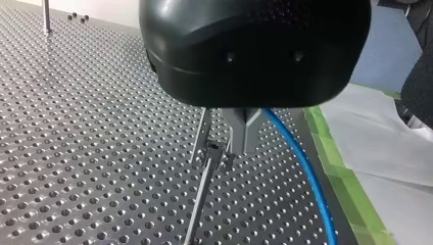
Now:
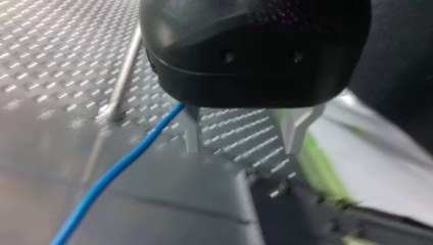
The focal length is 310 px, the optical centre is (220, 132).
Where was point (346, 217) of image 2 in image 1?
out of view
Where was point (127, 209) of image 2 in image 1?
out of view
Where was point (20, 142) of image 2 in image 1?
out of view
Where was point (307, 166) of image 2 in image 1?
out of view
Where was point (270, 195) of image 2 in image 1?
out of view
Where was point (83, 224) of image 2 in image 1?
out of view
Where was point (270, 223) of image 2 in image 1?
out of view
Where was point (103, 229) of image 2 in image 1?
out of view
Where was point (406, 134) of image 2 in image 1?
out of view
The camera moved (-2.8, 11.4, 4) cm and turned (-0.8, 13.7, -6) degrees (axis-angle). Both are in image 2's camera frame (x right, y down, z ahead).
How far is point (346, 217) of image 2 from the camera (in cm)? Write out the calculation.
In image 1: out of view, so can't triangulate
Estimated depth ≈ 27.7 cm
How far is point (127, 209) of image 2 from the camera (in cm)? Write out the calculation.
In image 1: out of view, so can't triangulate
Estimated depth ≈ 17.6 cm
